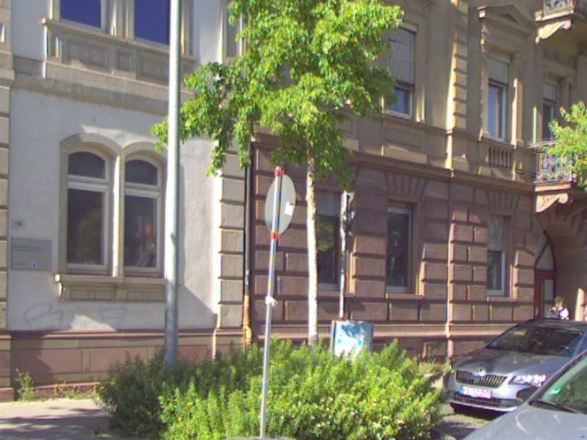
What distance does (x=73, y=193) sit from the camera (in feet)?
44.2

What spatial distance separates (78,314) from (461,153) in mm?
10350

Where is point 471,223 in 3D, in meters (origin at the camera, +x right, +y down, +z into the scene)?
(3.99, 0.10, 20.38)

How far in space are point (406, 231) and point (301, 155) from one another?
25.1 ft

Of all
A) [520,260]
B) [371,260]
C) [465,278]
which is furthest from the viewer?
[520,260]

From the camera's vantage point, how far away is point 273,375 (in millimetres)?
9489

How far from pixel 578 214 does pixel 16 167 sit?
15.9 meters

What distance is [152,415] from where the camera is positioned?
9.53 metres

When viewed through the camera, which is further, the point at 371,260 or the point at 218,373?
the point at 371,260

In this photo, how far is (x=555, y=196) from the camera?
72.5 feet

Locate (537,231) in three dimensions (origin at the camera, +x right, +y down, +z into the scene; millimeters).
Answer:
(5986, 308, 22385)

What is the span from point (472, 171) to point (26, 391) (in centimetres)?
1170

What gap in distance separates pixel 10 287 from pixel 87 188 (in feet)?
7.00

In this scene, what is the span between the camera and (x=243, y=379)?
9.92 m

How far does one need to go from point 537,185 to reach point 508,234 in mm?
1402

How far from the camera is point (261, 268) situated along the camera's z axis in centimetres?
1577

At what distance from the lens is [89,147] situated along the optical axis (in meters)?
13.7

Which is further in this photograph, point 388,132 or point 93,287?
point 388,132

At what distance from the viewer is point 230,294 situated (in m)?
15.2

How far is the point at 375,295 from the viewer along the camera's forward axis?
1803 centimetres

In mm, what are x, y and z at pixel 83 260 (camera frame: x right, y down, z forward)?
(-3280, 596, 13462)

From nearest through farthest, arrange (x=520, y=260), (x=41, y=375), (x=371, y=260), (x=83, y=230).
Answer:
(x=41, y=375)
(x=83, y=230)
(x=371, y=260)
(x=520, y=260)

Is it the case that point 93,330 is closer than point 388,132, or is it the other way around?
point 93,330
